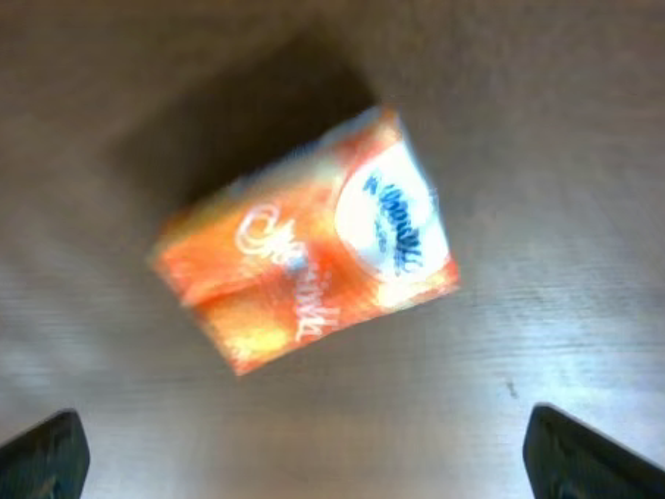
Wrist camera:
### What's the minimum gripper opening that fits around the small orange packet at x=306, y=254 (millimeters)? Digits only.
51

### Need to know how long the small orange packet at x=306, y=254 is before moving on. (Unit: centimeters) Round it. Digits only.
8

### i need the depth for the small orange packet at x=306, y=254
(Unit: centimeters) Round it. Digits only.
13

